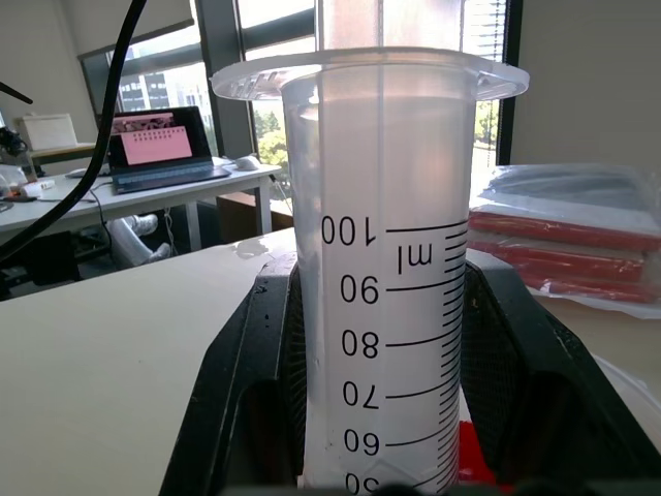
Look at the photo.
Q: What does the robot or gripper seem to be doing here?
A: It seems to be gripping a large plastic syringe to hold or move it.
Q: Looking at this photo, what's the depth of pixel (410, 165)?
A: About 6.6cm.
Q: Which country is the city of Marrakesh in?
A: Morocco
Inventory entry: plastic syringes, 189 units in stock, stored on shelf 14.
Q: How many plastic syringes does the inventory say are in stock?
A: 189 units
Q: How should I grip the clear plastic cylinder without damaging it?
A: Gently but firmly around its sides.
Q: distance camera the syringe at (383, 300)
A: Around 7.0cm.
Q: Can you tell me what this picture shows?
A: A black gripper holds a large translucent plastic syringe above a pale table, with a laptop on a desk by the windows behind it.
